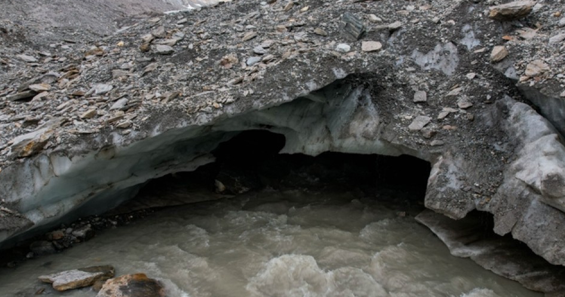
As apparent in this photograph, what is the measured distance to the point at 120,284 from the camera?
419cm

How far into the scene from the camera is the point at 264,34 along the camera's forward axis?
6.03 metres

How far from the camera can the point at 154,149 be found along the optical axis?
17.4 feet

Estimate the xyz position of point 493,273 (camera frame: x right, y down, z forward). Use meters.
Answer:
(2.32, 1.37, 4.43)

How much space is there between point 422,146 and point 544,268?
1.75 m

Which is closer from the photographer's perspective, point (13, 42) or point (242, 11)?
point (242, 11)

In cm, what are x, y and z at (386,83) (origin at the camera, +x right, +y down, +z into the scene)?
(137, -86, 532)

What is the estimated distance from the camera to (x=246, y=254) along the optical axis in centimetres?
493

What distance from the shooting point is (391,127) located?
498 centimetres

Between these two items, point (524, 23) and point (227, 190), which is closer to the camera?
point (524, 23)

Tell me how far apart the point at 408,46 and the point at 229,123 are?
106 inches

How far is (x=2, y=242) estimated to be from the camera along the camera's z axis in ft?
15.7

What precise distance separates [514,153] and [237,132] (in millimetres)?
3895

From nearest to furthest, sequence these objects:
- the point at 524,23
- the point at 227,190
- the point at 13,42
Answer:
the point at 524,23
the point at 227,190
the point at 13,42

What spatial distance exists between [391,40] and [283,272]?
3.48 metres

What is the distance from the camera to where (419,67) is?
543cm

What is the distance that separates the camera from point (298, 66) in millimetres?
5148

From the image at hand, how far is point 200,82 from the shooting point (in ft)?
17.3

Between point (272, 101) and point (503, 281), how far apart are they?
10.6 feet

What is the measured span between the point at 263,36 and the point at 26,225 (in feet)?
12.7

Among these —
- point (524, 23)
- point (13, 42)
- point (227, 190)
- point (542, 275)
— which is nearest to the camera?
point (542, 275)

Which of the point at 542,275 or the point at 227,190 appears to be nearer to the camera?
the point at 542,275

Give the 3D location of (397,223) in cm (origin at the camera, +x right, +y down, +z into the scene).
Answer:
(156, 102, 549)
